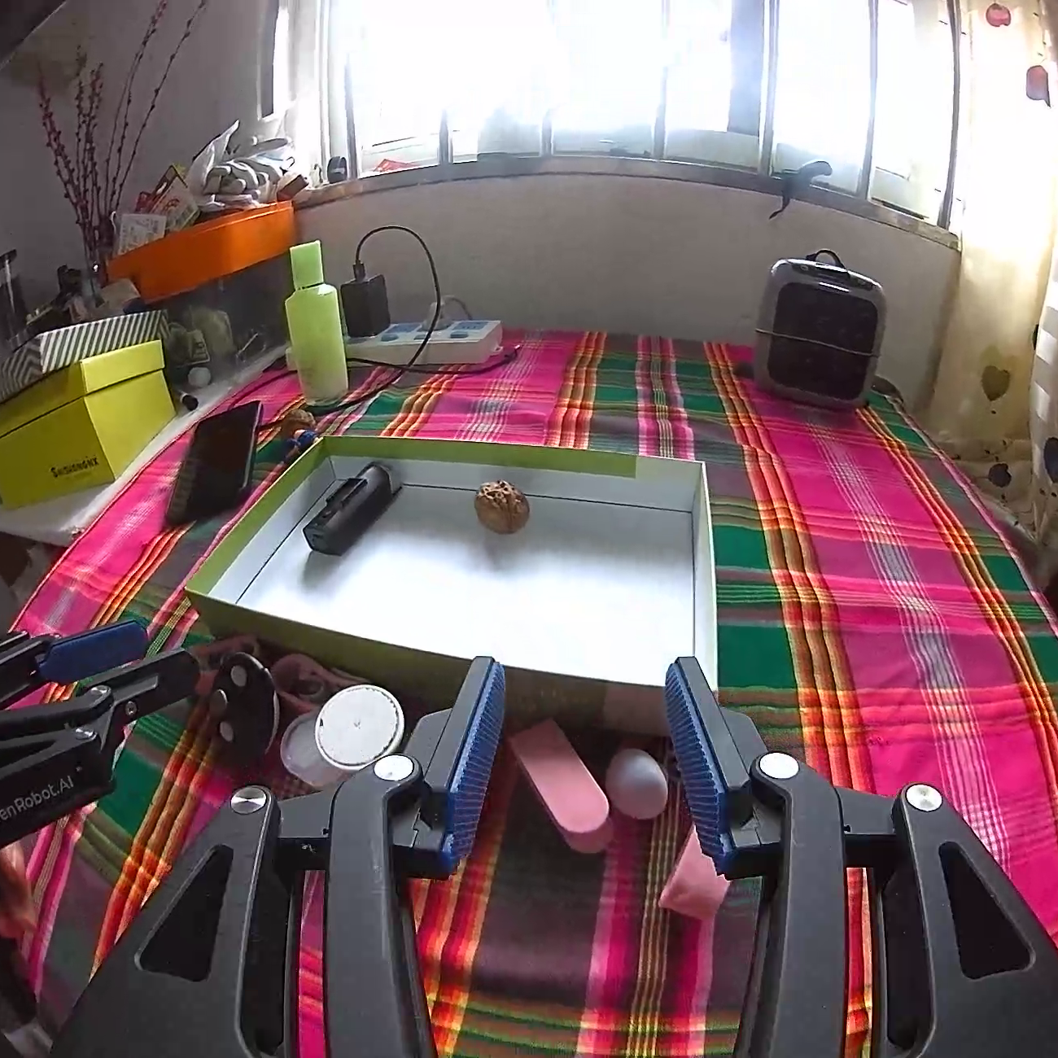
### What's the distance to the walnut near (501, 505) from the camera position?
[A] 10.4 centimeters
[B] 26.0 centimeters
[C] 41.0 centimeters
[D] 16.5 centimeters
[B] 26.0 centimeters

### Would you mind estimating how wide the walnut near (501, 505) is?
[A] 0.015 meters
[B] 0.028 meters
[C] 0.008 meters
[B] 0.028 meters

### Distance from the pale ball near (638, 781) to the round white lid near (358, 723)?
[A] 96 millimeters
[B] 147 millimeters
[A] 96 millimeters

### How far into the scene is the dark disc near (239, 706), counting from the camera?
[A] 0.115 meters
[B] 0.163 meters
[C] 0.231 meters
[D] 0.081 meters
[B] 0.163 meters

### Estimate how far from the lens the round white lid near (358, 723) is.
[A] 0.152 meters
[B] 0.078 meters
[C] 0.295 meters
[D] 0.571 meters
[A] 0.152 meters

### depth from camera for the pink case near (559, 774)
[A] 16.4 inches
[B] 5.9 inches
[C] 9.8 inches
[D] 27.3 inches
[B] 5.9 inches

